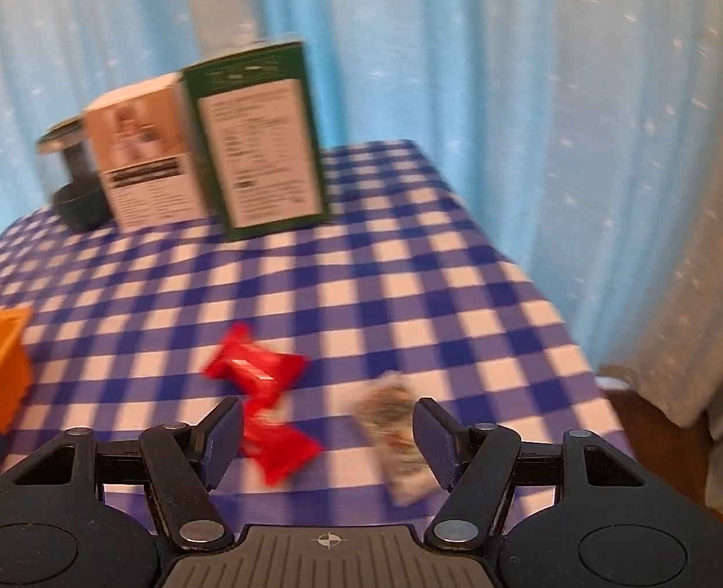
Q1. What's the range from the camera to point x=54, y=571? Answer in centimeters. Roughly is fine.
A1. 4 cm

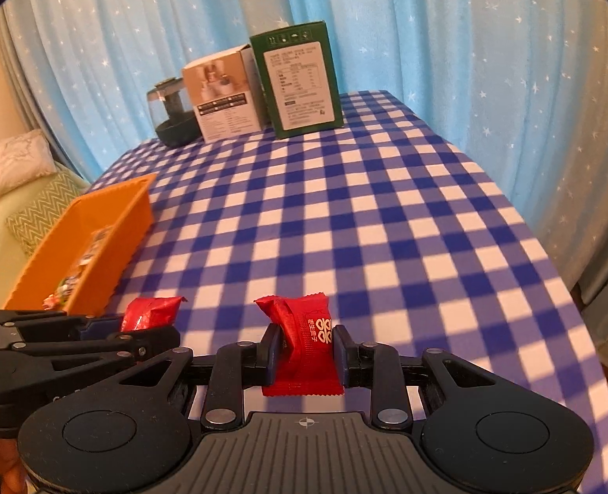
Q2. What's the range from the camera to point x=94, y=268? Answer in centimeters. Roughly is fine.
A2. 26 cm

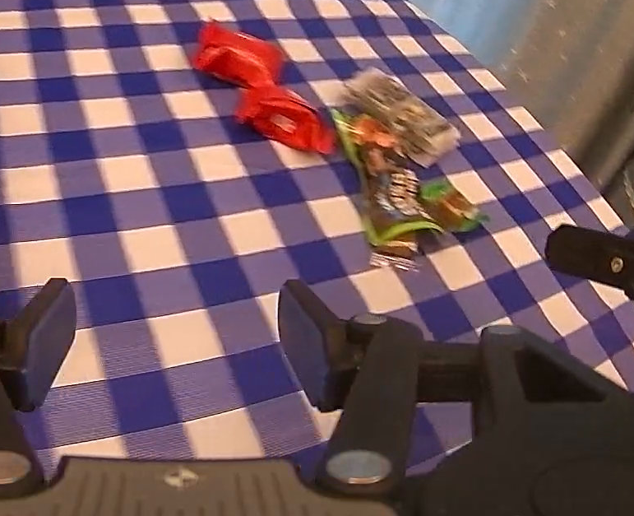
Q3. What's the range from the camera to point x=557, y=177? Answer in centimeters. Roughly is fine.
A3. 45 cm

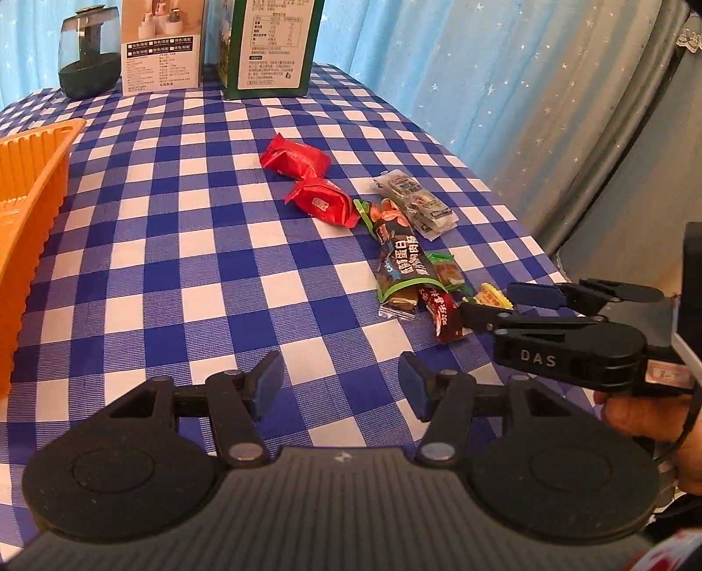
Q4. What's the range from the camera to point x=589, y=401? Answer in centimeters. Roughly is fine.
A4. 21 cm

